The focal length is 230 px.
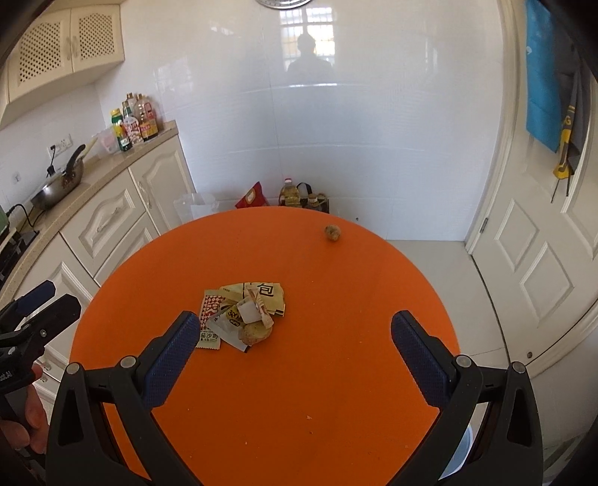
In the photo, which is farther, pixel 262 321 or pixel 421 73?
pixel 421 73

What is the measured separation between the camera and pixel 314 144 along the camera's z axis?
2.993 ft

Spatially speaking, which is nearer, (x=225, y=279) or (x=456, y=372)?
(x=456, y=372)

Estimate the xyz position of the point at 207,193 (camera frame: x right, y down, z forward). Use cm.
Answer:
(-44.3, -27.3, 112.5)

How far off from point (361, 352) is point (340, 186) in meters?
0.930

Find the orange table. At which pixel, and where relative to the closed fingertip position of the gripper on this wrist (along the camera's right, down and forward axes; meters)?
[336,374], offset (0.039, 0.080, 0.055)

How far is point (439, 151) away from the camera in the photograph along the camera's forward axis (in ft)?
2.670

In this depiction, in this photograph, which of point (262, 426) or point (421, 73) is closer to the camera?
point (262, 426)

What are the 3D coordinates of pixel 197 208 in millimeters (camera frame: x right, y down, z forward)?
(-437, -176, 994)

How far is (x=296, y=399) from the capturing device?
0.171 metres

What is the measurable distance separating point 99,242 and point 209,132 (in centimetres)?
67.4

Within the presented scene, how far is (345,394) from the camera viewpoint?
0.168 metres

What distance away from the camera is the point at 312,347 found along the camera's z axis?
20.8cm

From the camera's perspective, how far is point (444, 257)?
3.521ft

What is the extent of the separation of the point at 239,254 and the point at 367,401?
0.802ft

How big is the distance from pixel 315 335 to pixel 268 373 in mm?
60

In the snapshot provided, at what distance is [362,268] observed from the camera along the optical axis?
27.3cm

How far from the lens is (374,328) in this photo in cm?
21.3
